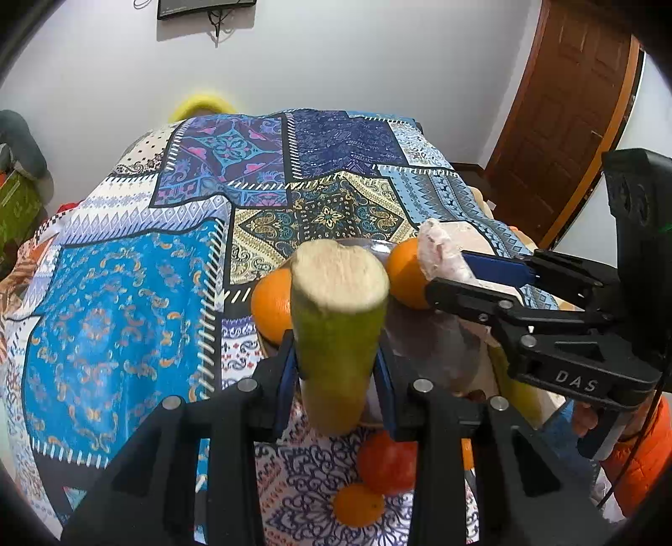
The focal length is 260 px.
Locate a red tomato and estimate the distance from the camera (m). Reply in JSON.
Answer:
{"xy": [388, 461], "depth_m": 0.113}

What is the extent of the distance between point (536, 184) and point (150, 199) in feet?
7.035

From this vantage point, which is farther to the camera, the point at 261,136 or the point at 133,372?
the point at 261,136

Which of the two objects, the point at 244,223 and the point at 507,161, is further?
the point at 507,161

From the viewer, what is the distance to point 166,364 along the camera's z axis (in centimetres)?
16.3

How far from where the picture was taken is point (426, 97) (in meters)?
1.233

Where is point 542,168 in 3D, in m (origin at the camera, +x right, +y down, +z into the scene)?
(1.494, -0.745, 1.331)

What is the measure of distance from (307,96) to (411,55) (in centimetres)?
62.8

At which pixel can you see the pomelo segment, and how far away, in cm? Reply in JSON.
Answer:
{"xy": [440, 252], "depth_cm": 13.5}

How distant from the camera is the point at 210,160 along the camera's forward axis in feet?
1.010

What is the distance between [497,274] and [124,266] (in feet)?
1.064

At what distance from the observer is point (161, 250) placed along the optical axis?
0.228 meters

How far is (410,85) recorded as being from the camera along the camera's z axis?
1.138 meters

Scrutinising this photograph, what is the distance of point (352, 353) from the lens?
0.263ft

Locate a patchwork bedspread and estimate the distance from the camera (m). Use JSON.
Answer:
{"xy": [126, 315], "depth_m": 0.161}

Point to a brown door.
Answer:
(566, 117)

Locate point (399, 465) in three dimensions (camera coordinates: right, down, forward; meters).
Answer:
(0.035, 0.108, 0.111)

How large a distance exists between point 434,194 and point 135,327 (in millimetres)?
443

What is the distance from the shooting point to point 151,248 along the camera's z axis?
223mm

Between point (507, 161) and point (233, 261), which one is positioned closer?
point (233, 261)

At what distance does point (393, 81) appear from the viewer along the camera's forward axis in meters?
1.095

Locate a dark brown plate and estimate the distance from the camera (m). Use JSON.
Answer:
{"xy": [423, 340], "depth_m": 0.209}
